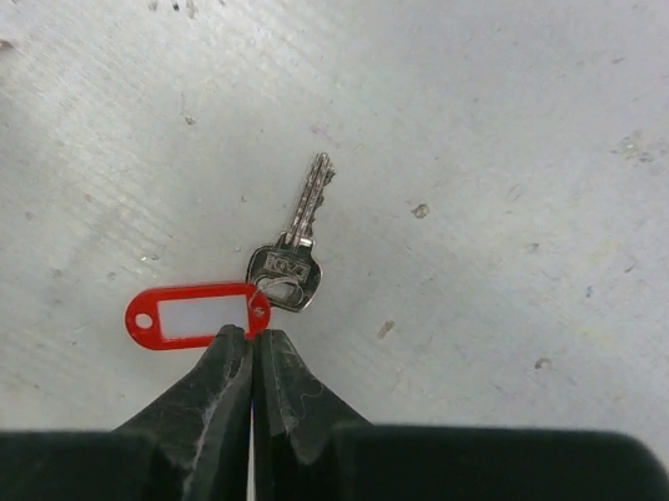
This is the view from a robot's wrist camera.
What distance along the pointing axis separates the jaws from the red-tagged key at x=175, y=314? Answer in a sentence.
The along-axis distance from the fingertips to the red-tagged key at x=175, y=314 works out to 2.5 cm.
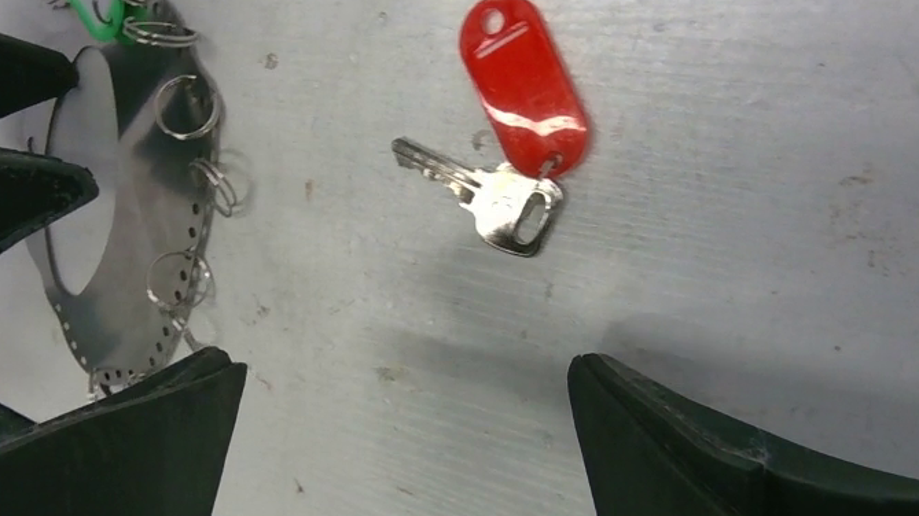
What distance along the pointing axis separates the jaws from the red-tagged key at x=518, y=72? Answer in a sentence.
The along-axis distance from the fingertips to the red-tagged key at x=518, y=72 works out to 5.5 cm.
